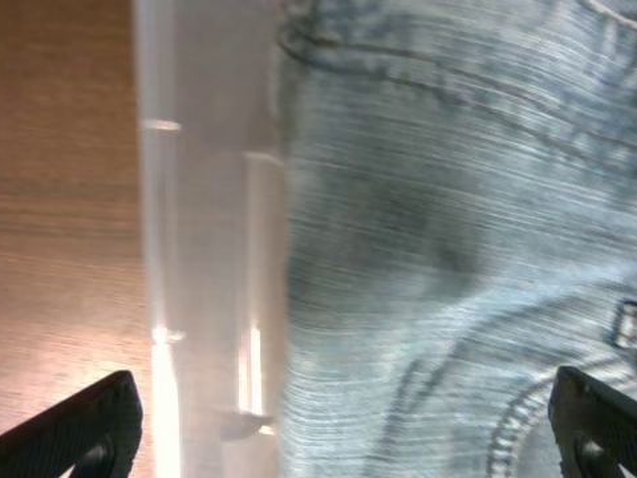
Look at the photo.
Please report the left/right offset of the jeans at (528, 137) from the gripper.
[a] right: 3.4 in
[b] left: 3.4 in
a
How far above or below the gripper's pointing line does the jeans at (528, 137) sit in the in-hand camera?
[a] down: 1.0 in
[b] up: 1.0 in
b
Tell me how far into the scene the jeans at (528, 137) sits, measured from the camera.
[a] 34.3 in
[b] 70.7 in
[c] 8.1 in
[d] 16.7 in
c
